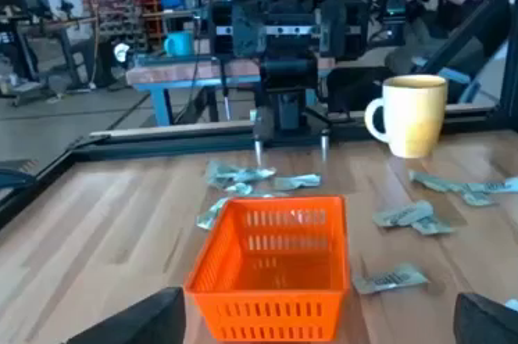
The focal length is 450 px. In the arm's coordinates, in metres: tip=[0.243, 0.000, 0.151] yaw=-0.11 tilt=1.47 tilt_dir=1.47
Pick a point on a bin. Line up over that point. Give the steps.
Bin: at (270, 268)
Going straight down, the gripper lands: below the picture
Error right in the picture ≈ -0.041 m
Error up in the picture ≈ 0.285 m
Picture right, in the arm's axes = (cos(yaw), sin(yaw)) = (cos(-0.11), sin(-0.11)) = (0.994, -0.110)
Picture up, in the arm's axes = (-sin(yaw), cos(yaw)) = (0.110, 0.994)
Move = error right × picture right + error up × picture up = -0.041 × (0.994, -0.110) + 0.285 × (0.110, 0.994) = (-0.009, 0.288) m
Goal = tip + move = (0.243, 0.000) + (-0.009, 0.288) = (0.234, 0.288) m
Length of the move = √((-0.009)² + 0.288²) = 0.288 m
Lined up already (within 0.02 m)? 0.288 ≥ 0.02, so no
